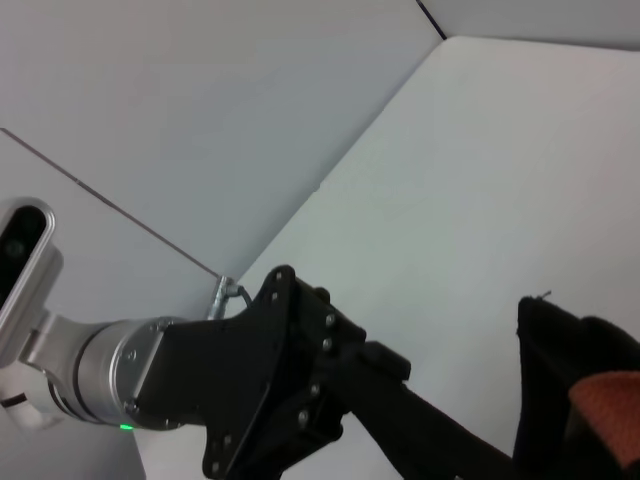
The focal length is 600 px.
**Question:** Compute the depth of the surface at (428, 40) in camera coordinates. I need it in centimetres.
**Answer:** Its depth is about 76.5 centimetres.

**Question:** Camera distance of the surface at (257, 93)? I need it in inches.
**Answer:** 27.2 inches from the camera.

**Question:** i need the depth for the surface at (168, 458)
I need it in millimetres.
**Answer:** About 621 millimetres from the camera.

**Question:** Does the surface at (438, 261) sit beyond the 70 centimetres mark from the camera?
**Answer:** nope

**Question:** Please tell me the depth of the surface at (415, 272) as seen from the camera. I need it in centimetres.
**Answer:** 53.2 centimetres from the camera.

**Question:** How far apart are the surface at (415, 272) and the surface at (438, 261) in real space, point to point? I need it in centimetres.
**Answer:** Best guess: 2.3 centimetres.

